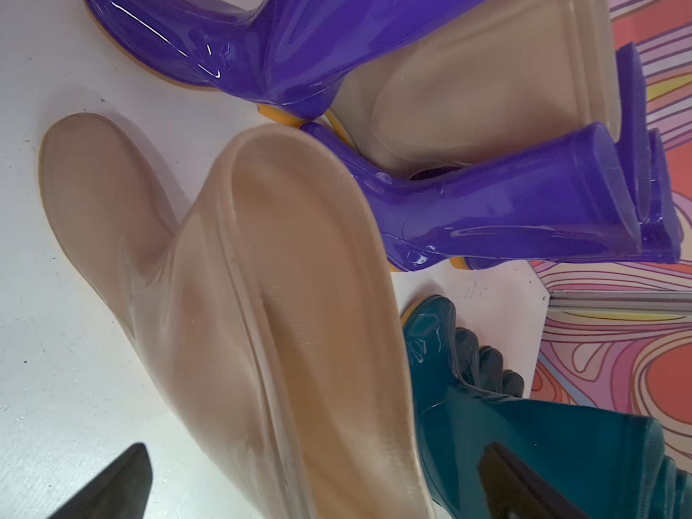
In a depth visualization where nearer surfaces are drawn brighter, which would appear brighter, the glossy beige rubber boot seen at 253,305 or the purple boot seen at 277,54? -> the glossy beige rubber boot
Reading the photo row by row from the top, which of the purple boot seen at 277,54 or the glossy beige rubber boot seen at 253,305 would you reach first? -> the purple boot
